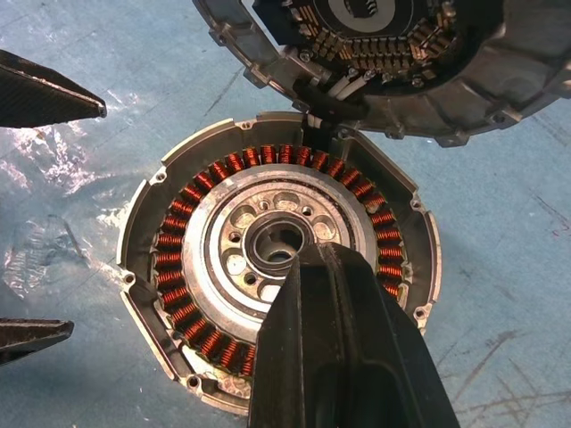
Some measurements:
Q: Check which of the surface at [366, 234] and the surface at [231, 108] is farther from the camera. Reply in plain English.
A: It would be the surface at [231, 108].
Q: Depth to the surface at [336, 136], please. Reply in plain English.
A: 12.7 cm from the camera.
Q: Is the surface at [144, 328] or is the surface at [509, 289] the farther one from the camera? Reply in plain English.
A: The more distant is the surface at [509, 289].
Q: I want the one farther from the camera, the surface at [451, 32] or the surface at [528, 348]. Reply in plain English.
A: That would be the surface at [528, 348].
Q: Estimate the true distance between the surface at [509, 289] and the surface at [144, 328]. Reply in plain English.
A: It's about 13.6 cm.
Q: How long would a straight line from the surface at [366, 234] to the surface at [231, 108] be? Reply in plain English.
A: It comes to 9.8 cm.
